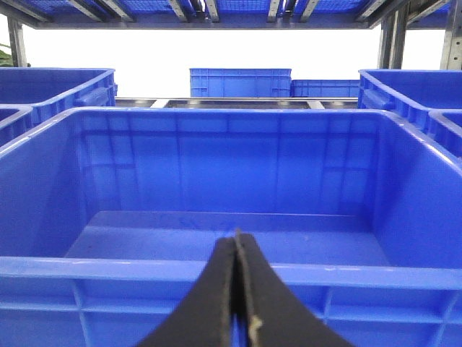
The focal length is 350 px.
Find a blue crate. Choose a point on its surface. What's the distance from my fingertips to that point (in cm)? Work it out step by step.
Where the fingertips would meet: at (237, 262), depth ≈ 11.7 cm
Blue crate: at (209, 82), depth ≈ 151.6 cm
Forward = object depth - fingertip depth = 151.6 - 11.7 = 139.9 cm
Right of the fingertips ≈ -8.4 cm
Down from the fingertips ≈ -38.3 cm
Straight-line distance = √(forward² + right² + down²) = √(139.9² + (-8.4)² + (-38.3)²) = 145.3 cm
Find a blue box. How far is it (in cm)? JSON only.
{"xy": [119, 198], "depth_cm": 53.0}
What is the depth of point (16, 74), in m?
0.800
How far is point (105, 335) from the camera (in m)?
0.215
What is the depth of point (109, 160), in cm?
50.6
